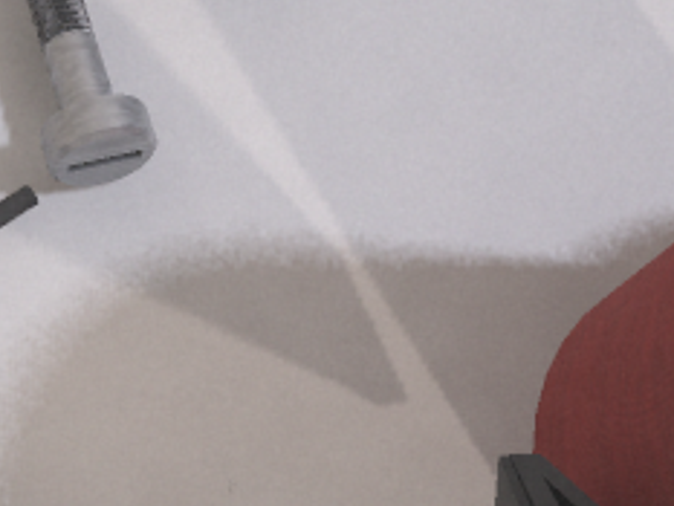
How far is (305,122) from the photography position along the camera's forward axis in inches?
7.84

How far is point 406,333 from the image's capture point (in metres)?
0.19

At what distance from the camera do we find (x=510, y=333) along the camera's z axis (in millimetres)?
191

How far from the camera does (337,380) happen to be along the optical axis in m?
0.18

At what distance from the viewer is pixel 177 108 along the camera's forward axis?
19.4 centimetres

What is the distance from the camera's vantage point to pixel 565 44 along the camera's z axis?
0.725ft

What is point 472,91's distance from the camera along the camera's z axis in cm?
21.1

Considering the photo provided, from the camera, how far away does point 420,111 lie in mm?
206

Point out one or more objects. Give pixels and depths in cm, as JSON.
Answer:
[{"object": "bolt", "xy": [91, 114], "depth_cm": 16.8}]

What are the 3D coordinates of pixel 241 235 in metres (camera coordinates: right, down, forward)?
(-0.017, -0.003, 0.187)
